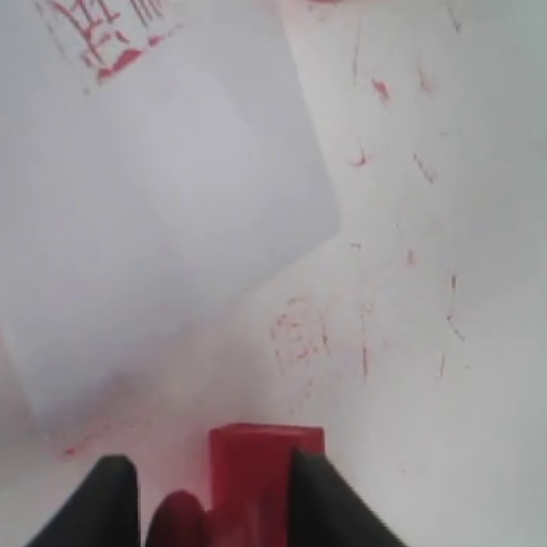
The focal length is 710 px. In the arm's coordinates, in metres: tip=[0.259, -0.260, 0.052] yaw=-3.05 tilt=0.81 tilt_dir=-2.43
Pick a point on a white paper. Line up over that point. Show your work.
White paper: at (119, 218)
Spot straight below the gripper: (185, 499)
Error right in the picture ≈ 0.001 m
Error up in the picture ≈ 0.054 m
Picture right, in the arm's axes = (cos(yaw), sin(yaw)) = (cos(-3.05), sin(-3.05)) = (-0.996, -0.091)
Picture up, in the arm's axes = (-sin(yaw), cos(yaw)) = (0.091, -0.996)
Move = error right · picture right + error up · picture up = 0.001 · (-0.996, -0.091) + 0.054 · (0.091, -0.996) = (0.004, -0.054) m
New position = tip + move = (0.259, -0.260) + (0.004, -0.054) = (0.263, -0.314) m
Distance to move = √(0.004² + (-0.054)²) = 0.054 m
Lined up to begin with (within 0.02 m)? 0.054 ≥ 0.02, so no
